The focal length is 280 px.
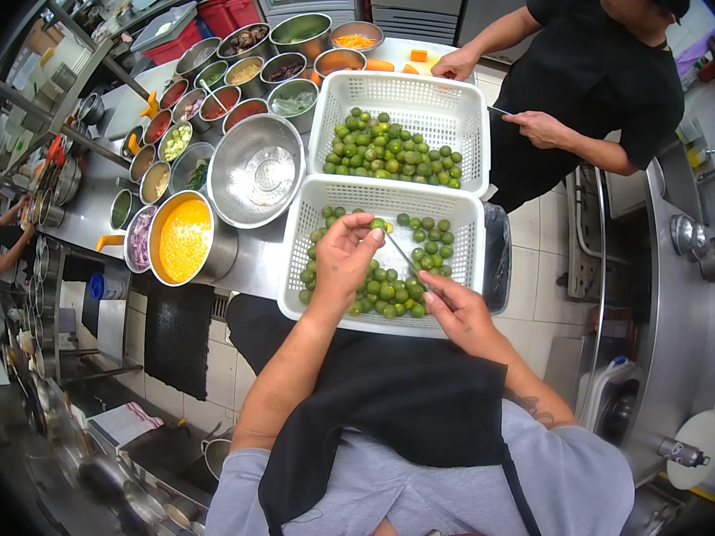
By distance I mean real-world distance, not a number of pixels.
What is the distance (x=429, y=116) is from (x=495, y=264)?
0.61 m

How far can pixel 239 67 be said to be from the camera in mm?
593

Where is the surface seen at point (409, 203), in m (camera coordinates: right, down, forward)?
(0.103, -0.127, 0.534)

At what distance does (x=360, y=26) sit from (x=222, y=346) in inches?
63.98

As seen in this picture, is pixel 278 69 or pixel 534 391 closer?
pixel 534 391

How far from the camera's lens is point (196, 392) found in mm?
1382

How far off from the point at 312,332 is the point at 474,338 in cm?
21.0

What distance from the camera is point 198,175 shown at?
597 mm

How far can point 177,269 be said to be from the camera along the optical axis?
19.92 inches

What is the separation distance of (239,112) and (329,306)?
52.7cm

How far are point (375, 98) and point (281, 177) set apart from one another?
11.72 inches

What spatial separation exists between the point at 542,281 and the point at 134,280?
102.99 inches

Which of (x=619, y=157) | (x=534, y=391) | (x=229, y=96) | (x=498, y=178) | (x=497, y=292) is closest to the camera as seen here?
(x=534, y=391)

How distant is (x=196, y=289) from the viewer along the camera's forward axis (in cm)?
140.8

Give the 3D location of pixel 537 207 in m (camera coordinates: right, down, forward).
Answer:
(1.078, -0.360, 1.376)

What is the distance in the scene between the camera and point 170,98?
61.4cm

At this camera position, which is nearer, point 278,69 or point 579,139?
point 579,139

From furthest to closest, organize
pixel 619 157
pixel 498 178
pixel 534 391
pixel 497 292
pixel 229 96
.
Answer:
1. pixel 498 178
2. pixel 497 292
3. pixel 229 96
4. pixel 619 157
5. pixel 534 391

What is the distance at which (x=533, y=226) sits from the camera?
137.0 cm

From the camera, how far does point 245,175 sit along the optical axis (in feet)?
1.88

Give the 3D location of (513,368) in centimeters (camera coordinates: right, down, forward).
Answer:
(21.0, 13.8, 31.4)

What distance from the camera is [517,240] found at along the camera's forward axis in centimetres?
141.1

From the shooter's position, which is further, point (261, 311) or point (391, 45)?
point (391, 45)
